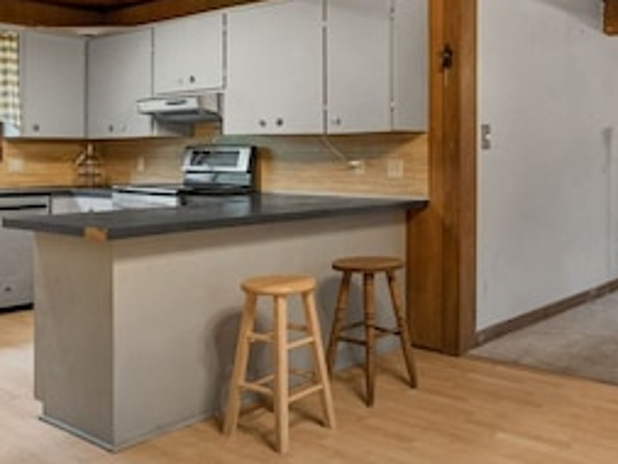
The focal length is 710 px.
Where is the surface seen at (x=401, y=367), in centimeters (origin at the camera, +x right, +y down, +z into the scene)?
(53, 73, 400)

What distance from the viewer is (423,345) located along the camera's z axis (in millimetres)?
4326

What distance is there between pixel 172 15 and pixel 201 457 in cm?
403

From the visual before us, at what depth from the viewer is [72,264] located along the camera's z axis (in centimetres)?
327

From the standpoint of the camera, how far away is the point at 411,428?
3.15m

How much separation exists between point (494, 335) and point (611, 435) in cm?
152

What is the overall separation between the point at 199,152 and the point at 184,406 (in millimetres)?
2569

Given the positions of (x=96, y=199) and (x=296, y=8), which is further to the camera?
(x=96, y=199)

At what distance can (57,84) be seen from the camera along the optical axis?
240 inches

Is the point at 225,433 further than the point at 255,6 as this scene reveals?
No

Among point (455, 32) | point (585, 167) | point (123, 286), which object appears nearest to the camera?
point (123, 286)

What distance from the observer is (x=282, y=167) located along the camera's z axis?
5086 millimetres

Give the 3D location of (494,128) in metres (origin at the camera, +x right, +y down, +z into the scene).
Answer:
(1.18, -0.66, 4.33)

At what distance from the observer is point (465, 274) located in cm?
413

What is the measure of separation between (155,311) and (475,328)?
197cm

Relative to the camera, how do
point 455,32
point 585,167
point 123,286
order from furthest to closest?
point 585,167
point 455,32
point 123,286

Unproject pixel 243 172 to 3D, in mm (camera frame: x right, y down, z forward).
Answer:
(-440, -443, 5150)

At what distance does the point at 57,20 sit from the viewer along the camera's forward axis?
635 cm

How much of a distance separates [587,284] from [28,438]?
13.3ft

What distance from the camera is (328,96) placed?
13.9 feet

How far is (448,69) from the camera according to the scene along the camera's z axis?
405cm

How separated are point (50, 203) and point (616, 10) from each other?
483cm

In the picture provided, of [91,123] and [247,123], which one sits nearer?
[247,123]
